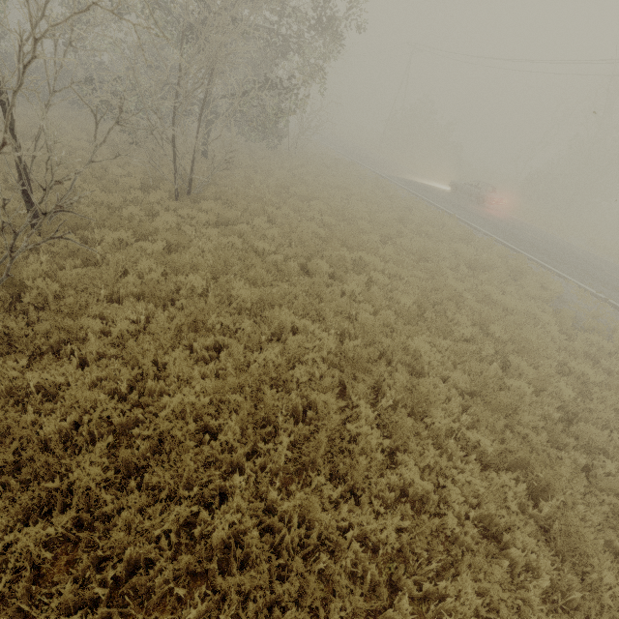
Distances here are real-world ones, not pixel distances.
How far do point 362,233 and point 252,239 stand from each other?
5.24 meters

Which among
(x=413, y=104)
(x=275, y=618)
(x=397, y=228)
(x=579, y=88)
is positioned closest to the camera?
(x=275, y=618)

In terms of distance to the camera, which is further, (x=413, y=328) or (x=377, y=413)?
(x=413, y=328)

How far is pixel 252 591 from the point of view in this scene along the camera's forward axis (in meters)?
3.03

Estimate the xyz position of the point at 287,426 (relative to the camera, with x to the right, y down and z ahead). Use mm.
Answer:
(-324, 1733, 4602)

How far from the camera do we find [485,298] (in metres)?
9.89

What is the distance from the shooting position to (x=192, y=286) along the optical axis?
22.5 feet

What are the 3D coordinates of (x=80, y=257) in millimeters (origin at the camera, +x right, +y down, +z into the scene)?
(-5026, -1137, 6801)

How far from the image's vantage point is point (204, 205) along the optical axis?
34.5 ft

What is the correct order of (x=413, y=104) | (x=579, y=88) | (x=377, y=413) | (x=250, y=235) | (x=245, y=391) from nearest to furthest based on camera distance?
(x=245, y=391)
(x=377, y=413)
(x=250, y=235)
(x=413, y=104)
(x=579, y=88)

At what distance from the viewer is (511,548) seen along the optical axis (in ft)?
13.0

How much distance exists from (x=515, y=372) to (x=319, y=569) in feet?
19.4

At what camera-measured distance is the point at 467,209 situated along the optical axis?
821 inches

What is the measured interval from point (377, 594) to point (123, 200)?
1190 cm

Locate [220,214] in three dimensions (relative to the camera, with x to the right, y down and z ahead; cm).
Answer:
(-305, -325, 1055)

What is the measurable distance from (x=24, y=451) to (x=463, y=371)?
24.9 ft

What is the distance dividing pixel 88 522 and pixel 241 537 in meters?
1.71

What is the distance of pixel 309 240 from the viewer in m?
10.7

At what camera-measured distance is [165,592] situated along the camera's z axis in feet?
10.4

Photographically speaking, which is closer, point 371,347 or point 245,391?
point 245,391

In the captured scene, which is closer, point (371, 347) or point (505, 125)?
point (371, 347)

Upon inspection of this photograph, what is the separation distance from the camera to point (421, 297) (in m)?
8.51
